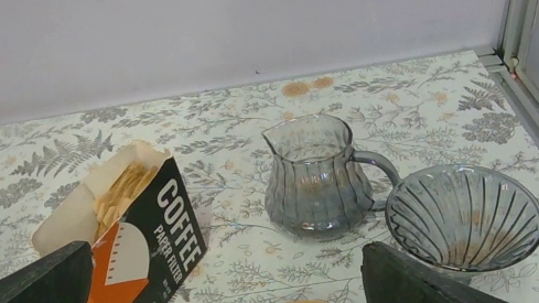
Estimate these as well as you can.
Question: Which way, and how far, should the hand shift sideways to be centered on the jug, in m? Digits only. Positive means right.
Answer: 0.079

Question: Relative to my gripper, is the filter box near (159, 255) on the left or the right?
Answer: left

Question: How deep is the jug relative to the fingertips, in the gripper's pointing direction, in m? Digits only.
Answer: 0.208

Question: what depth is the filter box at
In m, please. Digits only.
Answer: 0.429

